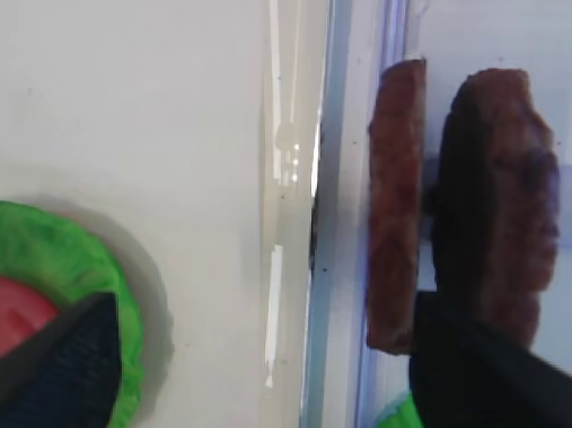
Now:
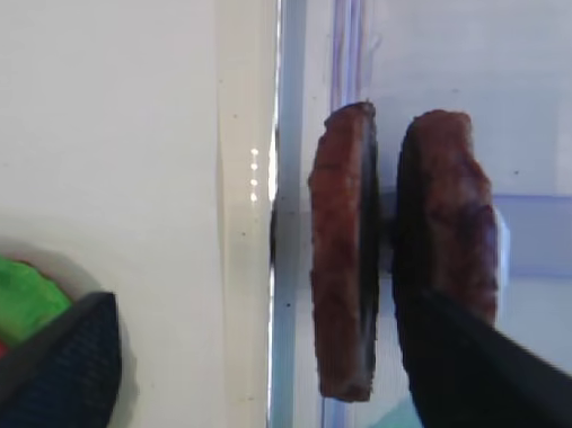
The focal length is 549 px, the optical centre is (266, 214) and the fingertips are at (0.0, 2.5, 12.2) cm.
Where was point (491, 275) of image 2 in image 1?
[552, 222]
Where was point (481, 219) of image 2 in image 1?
[544, 165]
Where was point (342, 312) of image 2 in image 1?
[400, 257]
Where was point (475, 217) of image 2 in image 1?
[539, 163]
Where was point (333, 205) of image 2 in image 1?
[395, 150]
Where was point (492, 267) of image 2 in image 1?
[554, 214]
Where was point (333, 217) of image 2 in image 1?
[395, 163]
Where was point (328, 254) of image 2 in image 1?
[389, 198]
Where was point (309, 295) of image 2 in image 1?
[358, 250]
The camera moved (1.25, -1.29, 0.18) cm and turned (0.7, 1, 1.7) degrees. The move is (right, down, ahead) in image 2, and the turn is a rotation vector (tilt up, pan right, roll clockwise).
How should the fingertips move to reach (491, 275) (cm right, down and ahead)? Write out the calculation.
In image 1: (552, 222)
Lens distortion: small
With the camera's turn undone = (552, 222) rotated by (-0.7, -1, -1.7) degrees = (540, 220)
Disparity in y = 220 - 275 = -55 px
Pixels from centre = 220 - 214 = 6 px
Depth = (focal length × move down - pixels from centre × move ahead) / disparity = (549 × (-1.29) - 6 × 0.18) / (-55) = (-708.21 - 1.08) / (-55) = -709.29 / (-55) = 12.9 cm
Right of the camera = (x - centre x) × depth / focal length = (491 - 266) × 12.9 / 549 = 5.3 cm
Down from the camera = (y - centre y) × depth / focal length = (275 - 214) × 12.9 / 549 = 1.4 cm
Offset = (right, down, depth) - fingertips = (5.3, 1.4, 12.9) - (0.0, 2.5, 12.2) = (5.3, -1.1, 0.7) cm
Between the fingers? no
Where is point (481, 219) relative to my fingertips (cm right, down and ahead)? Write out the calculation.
In image 1: (544, 165)
Lens distortion: small
With the camera's turn undone = (544, 165) rotated by (-0.7, -1, -1.7) degrees = (530, 164)
Disparity in y = 164 - 219 = -55 px
Pixels from centre = 164 - 214 = -50 px
Depth = (focal length × move down - pixels from centre × move ahead) / disparity = (549 × (-1.29) - (-50) × 0.18) / (-55) = (-708.21 - (-9)) / (-55) = -699.21 / (-55) = 12.7 cm
Right of the camera = (x - centre x) × depth / focal length = (481 - 266) × 12.7 / 549 = 5.0 cm
Down from the camera = (y - centre y) × depth / focal length = (219 - 214) × 12.7 / 549 = 0.1 cm
Offset = (right, down, depth) - fingertips = (5.0, 0.1, 12.7) - (0.0, 2.5, 12.2) = (5.0, -2.4, 0.5) cm
Between the fingers? no
